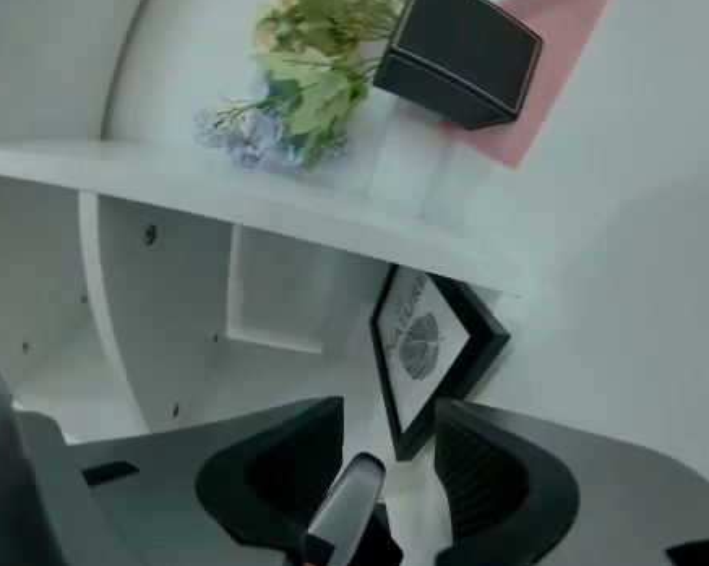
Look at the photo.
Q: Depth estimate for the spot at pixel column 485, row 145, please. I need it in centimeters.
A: 20 cm
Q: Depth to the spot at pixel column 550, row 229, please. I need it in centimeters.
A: 12 cm
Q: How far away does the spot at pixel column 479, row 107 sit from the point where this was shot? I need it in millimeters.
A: 167 mm
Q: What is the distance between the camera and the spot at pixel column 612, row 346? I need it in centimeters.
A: 7 cm
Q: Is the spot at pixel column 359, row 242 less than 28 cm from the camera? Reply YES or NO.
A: YES
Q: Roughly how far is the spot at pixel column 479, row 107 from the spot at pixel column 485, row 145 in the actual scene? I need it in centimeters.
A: 4 cm
